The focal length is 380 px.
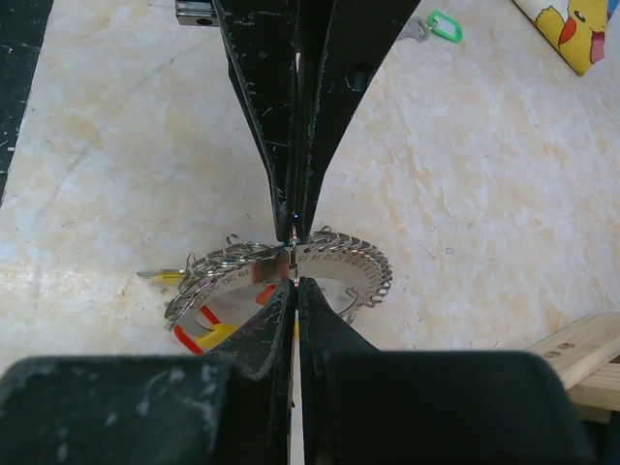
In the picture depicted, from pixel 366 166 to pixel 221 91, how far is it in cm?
12.3

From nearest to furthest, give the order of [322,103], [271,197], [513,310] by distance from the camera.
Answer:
[322,103], [271,197], [513,310]

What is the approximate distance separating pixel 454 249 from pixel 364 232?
0.093 meters

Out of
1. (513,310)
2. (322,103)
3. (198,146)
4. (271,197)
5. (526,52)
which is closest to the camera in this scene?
(322,103)

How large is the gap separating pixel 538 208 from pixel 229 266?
36.3 cm

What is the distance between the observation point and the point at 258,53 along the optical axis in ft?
0.319

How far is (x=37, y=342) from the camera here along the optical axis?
0.188 meters

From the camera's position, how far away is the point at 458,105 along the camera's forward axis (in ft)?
1.212

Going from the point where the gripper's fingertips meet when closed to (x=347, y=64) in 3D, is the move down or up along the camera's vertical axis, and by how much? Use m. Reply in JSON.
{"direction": "up", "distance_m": 0.066}

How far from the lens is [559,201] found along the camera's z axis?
41.1 centimetres

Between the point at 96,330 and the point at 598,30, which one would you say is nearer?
the point at 96,330

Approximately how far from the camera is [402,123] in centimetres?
33.1

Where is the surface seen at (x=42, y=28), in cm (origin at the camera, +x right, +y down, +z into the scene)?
(-16.4, -12.7, 23.0)

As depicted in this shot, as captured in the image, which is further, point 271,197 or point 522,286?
point 522,286

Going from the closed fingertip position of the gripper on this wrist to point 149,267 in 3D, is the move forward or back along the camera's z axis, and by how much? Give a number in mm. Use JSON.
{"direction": "forward", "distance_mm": 69}

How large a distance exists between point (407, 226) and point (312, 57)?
224 millimetres

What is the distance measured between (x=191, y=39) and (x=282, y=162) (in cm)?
18.6

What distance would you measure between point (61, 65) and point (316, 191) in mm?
188

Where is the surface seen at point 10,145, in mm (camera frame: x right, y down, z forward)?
(-165, -50, 207)

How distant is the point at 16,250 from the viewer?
19.3cm

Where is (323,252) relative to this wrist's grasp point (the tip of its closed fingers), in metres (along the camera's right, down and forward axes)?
(0.010, -0.013, 0.022)

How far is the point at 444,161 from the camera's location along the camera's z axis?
0.344 meters

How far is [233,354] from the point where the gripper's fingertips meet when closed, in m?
0.072

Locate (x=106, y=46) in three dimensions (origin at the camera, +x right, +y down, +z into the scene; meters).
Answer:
(-0.127, -0.118, 0.234)

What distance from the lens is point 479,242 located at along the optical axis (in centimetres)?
34.2

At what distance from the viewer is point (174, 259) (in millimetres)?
225

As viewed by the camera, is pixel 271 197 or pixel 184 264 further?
pixel 184 264
